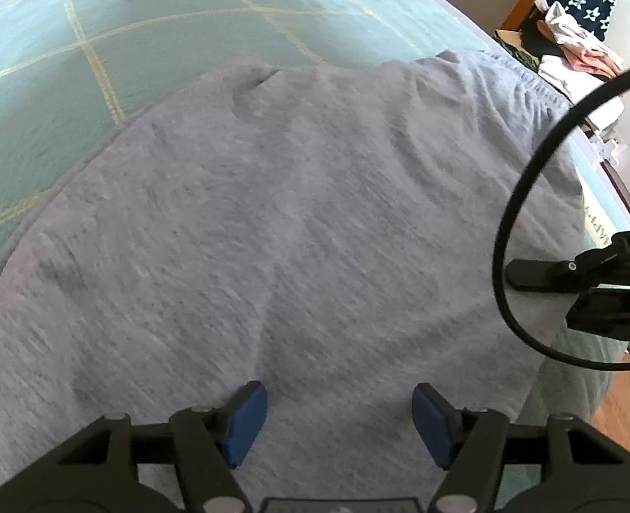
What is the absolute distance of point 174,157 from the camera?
191 millimetres

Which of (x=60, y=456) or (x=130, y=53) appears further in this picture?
(x=130, y=53)

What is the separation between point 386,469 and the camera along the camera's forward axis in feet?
0.472

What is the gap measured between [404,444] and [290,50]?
11.65 inches

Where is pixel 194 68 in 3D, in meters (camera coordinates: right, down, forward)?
(-0.087, -0.134, 0.249)

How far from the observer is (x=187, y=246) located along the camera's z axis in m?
0.171

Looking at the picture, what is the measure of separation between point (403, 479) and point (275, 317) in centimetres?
8.8

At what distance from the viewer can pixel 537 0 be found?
0.851 metres

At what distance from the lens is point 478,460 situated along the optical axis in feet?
0.238

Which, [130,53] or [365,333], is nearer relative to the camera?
[365,333]

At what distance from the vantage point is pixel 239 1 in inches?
12.76

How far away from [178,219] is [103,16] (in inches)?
9.60

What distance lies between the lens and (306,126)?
0.225 m

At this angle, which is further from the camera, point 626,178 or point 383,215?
point 626,178

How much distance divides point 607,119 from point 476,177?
984 millimetres

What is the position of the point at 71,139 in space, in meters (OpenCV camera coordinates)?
(-0.139, -0.069, 0.186)

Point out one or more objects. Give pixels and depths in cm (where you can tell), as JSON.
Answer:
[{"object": "teal bed cover", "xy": [26, 71]}, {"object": "grey sweat garment", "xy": [265, 230], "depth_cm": 18.4}, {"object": "black cable", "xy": [519, 204]}]

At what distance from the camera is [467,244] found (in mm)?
215
